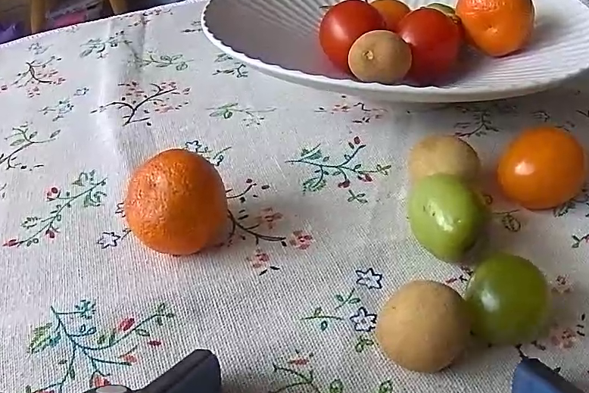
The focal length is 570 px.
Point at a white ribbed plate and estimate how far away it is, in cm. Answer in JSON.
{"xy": [263, 20], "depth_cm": 28.9}
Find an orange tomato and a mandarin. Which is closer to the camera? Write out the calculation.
Orange tomato: pixel (544, 164), depth ≈ 20.4 cm
Mandarin: pixel (175, 205), depth ≈ 17.6 cm
Compare the depths: 17.6 < 20.4
Answer: mandarin
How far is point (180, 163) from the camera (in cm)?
18.2
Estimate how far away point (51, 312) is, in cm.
16.7
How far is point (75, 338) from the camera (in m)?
0.161
